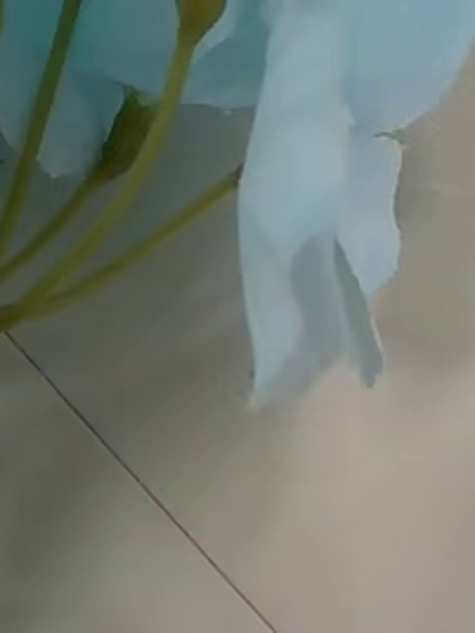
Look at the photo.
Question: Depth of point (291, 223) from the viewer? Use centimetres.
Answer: 7.7 cm.

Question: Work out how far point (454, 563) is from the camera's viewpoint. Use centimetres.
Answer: 10.4 cm.

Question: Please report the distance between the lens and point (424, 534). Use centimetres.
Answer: 10.4 cm.

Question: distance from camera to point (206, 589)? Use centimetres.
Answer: 10.2 cm.

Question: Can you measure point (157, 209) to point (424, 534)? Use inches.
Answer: 1.8 in.

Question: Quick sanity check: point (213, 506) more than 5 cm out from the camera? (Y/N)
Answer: Y.

